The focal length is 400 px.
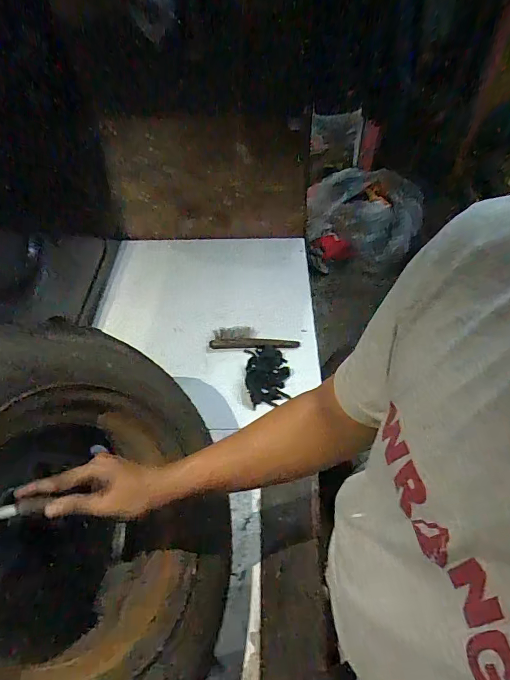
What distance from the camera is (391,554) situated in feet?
0.992

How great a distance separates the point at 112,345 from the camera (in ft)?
1.858

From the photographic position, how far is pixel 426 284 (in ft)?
0.897

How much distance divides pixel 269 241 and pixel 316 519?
2.446 feet

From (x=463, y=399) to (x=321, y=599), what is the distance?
1.805ft

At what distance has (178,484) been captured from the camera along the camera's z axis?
0.437 metres

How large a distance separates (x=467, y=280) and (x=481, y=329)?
0.034 meters

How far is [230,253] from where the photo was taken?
112.2 cm

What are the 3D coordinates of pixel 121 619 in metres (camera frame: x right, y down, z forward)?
(-0.167, 0.350, 0.495)

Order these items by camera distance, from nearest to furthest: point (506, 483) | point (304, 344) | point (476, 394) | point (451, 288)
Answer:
point (506, 483) → point (476, 394) → point (451, 288) → point (304, 344)

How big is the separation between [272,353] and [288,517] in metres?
0.347

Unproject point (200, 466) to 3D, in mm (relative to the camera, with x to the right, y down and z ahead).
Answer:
(-62, 144, 448)

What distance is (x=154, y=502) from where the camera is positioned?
42.7 cm

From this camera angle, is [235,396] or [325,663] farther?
[235,396]

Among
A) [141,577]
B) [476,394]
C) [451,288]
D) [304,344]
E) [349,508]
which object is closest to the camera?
[476,394]

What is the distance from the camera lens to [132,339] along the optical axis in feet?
2.943

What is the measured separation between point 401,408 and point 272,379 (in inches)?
23.46

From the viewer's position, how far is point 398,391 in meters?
0.286

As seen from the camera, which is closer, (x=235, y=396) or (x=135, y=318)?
(x=235, y=396)

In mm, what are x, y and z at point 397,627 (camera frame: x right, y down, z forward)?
(104, 210, 289)

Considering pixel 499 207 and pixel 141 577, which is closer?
pixel 499 207

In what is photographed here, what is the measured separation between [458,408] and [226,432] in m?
0.604

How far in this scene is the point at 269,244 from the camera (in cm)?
112.7
